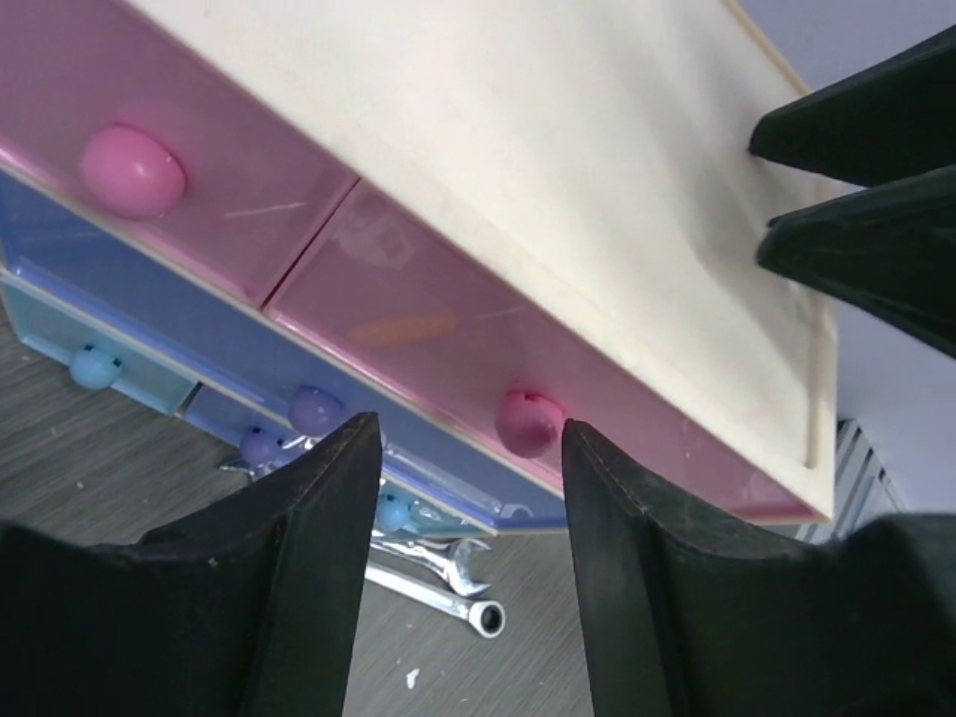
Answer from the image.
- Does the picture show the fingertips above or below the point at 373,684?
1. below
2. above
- 2.
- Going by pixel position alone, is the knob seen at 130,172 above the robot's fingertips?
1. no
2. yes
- 2.
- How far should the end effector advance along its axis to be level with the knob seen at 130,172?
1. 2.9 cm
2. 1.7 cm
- 2.
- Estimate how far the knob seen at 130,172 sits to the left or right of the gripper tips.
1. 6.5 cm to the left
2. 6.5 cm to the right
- 1.
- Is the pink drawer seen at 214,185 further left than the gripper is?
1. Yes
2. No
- 1.
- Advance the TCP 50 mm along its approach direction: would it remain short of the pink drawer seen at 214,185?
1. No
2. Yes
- 1.
